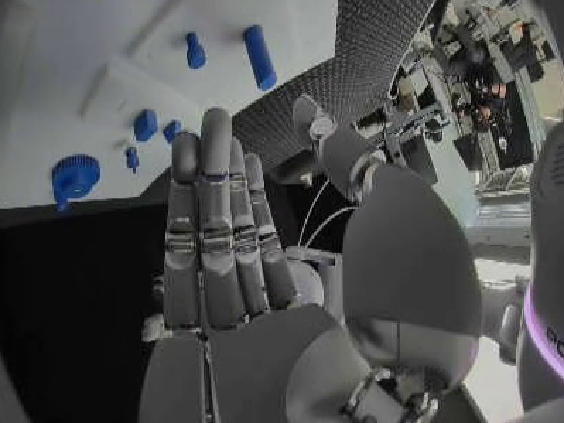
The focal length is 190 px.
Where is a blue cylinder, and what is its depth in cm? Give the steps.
Position in the image: (266, 77)
Endpoints: (251, 27), (268, 89)
Span in the image = √((268 − 251)² + (89 − 27)²) = 64 px
True span ≈ 4.5 cm
Depth = focal length × true span / span in the image = 190 × 4.5 / 64 = 13.4 cm
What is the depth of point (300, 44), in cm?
17.6
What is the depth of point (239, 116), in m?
0.255
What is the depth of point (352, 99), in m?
0.416
